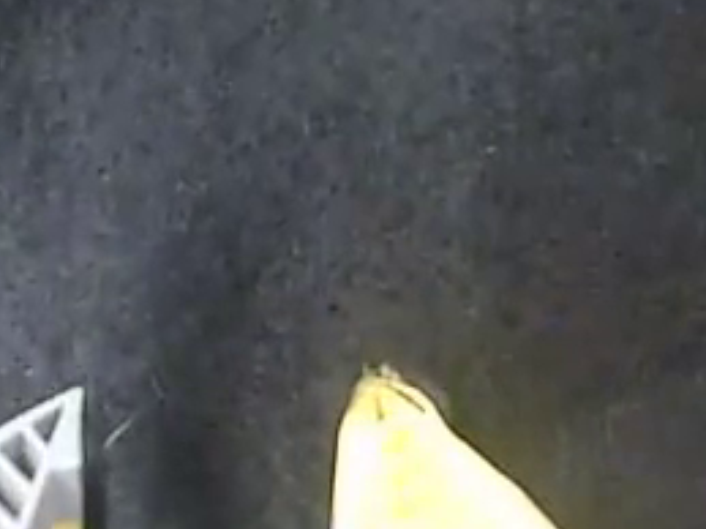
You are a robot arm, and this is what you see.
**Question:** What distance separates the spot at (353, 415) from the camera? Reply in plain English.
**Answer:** In this image, the depth of the spot at (353, 415) is roughly 13cm.

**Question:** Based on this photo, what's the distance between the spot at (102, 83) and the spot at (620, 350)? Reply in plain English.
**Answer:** Going straight from the spot at (102, 83) to the spot at (620, 350) covers 6cm.

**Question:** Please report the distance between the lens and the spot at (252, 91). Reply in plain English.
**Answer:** The estimated depth of the spot at (252, 91) from the camera is 13cm.

